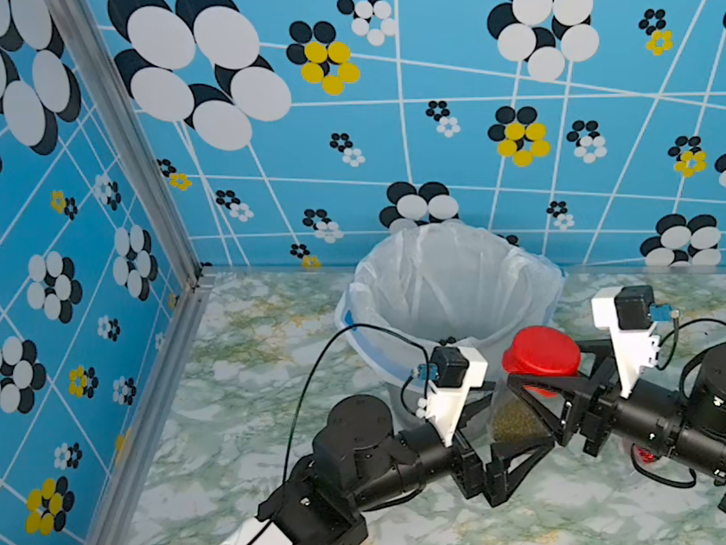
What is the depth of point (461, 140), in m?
1.05
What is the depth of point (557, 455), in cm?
98.3
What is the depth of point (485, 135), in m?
1.05
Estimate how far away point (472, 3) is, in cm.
89.5
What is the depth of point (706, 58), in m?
0.95
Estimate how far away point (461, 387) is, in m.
0.60
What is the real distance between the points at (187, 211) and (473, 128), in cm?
54.1
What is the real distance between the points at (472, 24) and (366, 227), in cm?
42.4
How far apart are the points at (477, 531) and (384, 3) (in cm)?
75.7
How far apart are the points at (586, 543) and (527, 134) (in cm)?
64.6
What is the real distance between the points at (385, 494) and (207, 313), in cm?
70.8
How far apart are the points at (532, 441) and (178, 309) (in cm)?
87.8
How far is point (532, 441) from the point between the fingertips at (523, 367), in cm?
7.3
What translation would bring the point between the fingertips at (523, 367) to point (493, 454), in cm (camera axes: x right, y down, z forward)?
-3.1, 7.9, -2.9
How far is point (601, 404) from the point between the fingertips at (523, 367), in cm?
10.5
